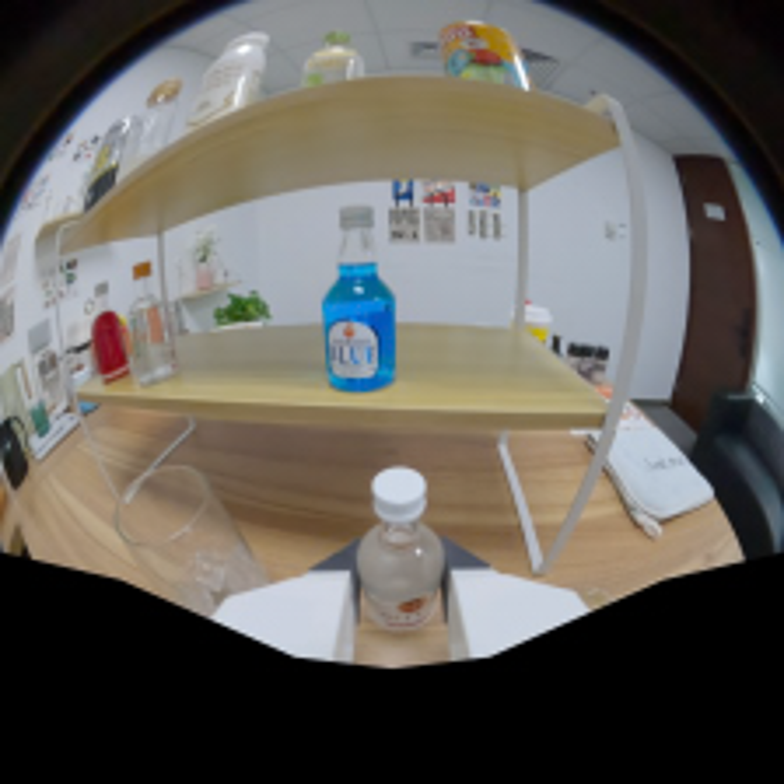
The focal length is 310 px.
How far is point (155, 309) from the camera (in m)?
0.171
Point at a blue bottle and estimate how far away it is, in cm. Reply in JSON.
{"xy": [358, 313], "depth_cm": 14.5}
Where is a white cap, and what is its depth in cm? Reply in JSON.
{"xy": [397, 495], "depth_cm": 8.8}
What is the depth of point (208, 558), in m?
0.105
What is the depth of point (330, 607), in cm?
7.0
